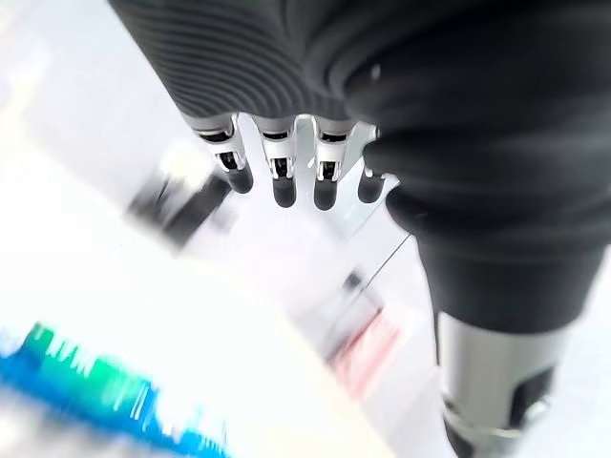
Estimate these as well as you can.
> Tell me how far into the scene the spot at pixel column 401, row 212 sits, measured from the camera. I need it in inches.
From the viewpoint of this photo, the spot at pixel column 401, row 212 is 2.8 in away.
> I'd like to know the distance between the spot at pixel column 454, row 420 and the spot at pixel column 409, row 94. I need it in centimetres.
The vector from the spot at pixel column 454, row 420 to the spot at pixel column 409, row 94 has a length of 9.8 cm.
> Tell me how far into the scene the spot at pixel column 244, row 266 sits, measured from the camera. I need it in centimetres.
Measured from the camera, the spot at pixel column 244, row 266 is 76.4 cm away.
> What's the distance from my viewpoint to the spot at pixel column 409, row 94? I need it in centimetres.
From where the picture was taken, the spot at pixel column 409, row 94 is about 5.2 cm away.
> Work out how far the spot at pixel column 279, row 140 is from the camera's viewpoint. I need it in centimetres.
From the viewpoint of this photo, the spot at pixel column 279, row 140 is 14.3 cm away.
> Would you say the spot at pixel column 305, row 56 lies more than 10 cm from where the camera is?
No
